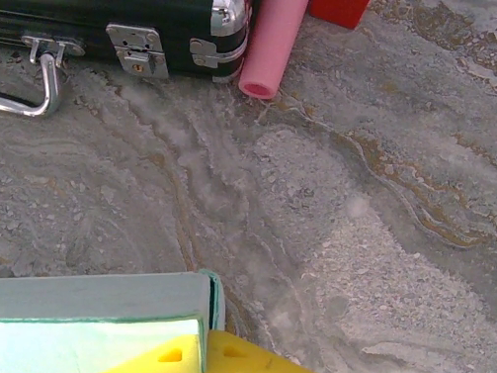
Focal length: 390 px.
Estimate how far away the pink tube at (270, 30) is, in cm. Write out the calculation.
Actual size ≈ 2.4 cm
Opposite edges: (254, 26), (295, 38)
Size in the image = sqrt((295 - 254)^2 + (38 - 26)^2) = 43 px
Depth = focal length * actual size / size in the image = 390 * 2.4 / 43 = 21.8 cm
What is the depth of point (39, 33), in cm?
20.4
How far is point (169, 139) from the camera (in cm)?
22.4
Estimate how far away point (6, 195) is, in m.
0.22
